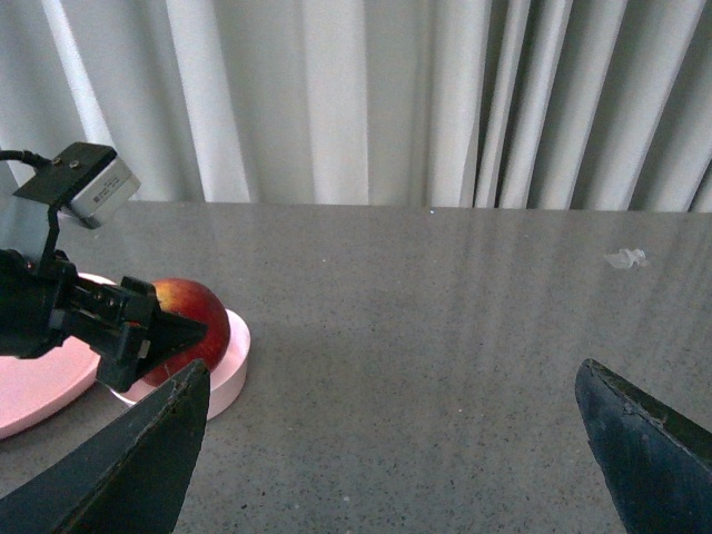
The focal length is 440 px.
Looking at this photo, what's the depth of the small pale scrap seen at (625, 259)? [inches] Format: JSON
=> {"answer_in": 22.7}
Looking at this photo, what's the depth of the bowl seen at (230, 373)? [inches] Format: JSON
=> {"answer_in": 14.4}
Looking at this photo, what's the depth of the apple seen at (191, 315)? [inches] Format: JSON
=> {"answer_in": 13.4}
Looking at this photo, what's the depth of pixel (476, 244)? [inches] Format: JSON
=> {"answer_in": 24.1}
